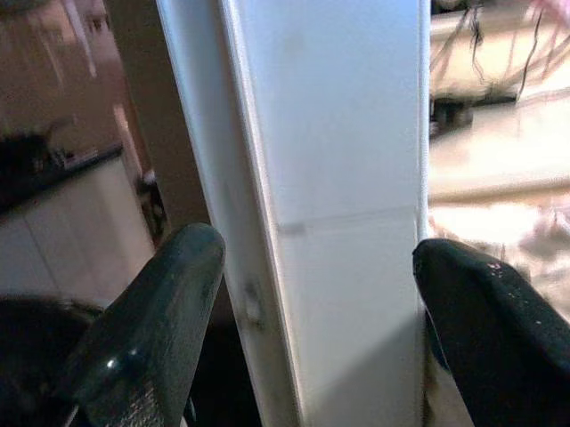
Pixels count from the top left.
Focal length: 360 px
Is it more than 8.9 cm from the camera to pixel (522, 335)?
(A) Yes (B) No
B
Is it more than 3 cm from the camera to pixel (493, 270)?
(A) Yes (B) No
A
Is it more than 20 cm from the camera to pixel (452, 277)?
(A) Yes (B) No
B
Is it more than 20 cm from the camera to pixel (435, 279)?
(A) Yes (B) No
B
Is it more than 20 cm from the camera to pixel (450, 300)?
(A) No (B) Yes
A
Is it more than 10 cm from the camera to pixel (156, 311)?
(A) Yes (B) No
B
